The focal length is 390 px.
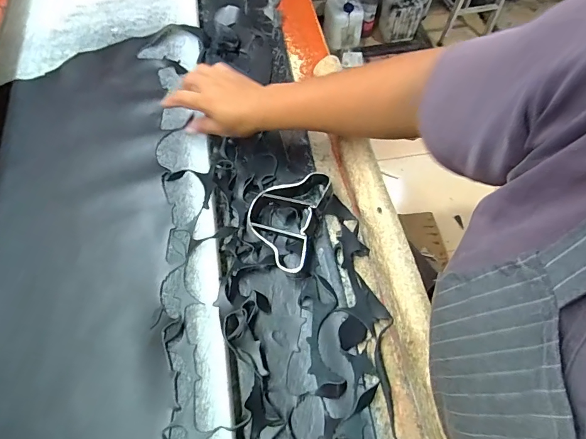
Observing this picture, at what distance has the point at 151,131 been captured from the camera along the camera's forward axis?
1.846 feet

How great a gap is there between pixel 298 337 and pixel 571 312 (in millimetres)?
309

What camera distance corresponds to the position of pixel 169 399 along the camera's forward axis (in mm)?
400

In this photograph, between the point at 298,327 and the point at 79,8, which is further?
the point at 79,8

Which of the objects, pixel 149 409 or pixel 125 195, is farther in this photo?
pixel 125 195

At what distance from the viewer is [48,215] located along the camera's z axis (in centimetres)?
49.8

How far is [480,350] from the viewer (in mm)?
242

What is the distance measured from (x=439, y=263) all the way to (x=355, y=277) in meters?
1.063

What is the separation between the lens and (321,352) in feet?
1.472

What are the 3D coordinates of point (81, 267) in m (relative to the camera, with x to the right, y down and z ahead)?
(-0.257, 0.058, 0.472)

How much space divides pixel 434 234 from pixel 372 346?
1163mm

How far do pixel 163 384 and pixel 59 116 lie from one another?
1.390 feet

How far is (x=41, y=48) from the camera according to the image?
0.651 metres

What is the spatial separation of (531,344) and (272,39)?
63.2 cm

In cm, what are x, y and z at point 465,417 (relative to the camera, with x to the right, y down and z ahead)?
(11.3, 12.9, 25.4)

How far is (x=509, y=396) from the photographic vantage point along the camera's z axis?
0.721ft

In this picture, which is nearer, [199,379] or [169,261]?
[199,379]

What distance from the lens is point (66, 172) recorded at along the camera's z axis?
0.530 metres

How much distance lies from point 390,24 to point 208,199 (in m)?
1.982

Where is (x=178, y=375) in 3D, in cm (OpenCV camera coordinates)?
(-12.2, 16.5, 41.1)

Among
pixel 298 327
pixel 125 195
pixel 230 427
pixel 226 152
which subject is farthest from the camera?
pixel 226 152

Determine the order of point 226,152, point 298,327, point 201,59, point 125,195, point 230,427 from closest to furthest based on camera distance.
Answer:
point 230,427 < point 298,327 < point 125,195 < point 226,152 < point 201,59

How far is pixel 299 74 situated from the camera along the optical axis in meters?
0.654
